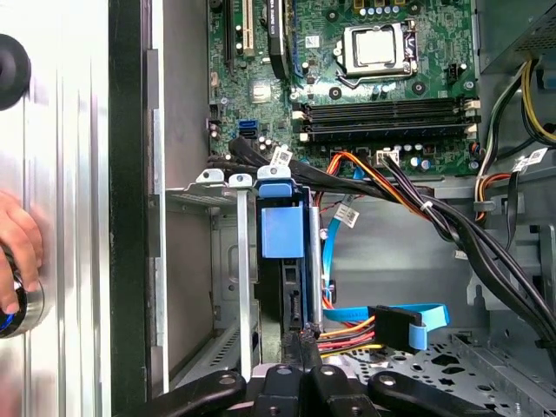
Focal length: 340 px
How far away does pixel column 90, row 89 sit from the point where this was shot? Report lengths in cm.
36.7 cm, roughly.
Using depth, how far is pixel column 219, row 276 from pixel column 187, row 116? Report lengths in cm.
~15.2 cm
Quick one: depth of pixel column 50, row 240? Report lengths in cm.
Somewhere near 36.5 cm.
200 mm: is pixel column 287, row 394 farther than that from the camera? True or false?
false
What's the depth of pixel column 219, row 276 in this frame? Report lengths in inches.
Looks like 13.2 in.
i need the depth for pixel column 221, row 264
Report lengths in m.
It's roughly 0.337 m from the lens.
